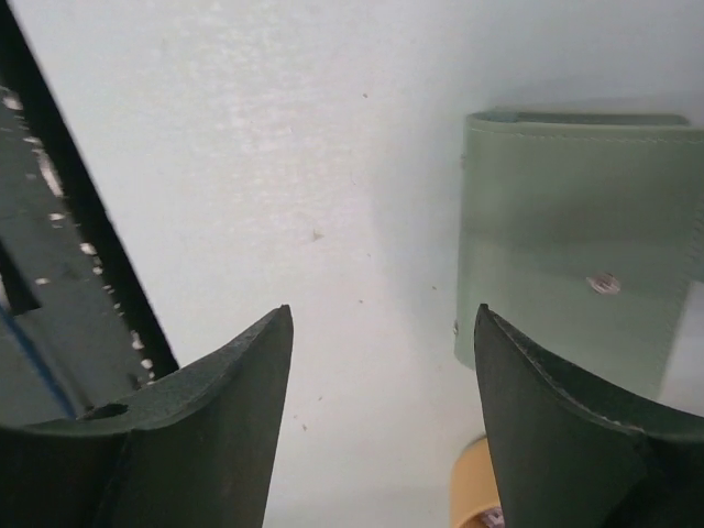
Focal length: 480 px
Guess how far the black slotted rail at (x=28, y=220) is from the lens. It's roughly 21.2 cm from the lens.
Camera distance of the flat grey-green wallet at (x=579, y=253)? 15.6 cm, roughly.
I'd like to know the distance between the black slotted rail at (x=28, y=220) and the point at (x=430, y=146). Close to 17.4 cm.
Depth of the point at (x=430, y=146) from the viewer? The point at (x=430, y=146) sits about 17.3 cm away.
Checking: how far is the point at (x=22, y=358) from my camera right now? Roughly 25.3 cm.
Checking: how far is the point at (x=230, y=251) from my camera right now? Looks like 20.9 cm.
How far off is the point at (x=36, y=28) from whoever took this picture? Looks like 17.3 cm.
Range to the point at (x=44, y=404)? Roughly 27.0 cm from the viewpoint.
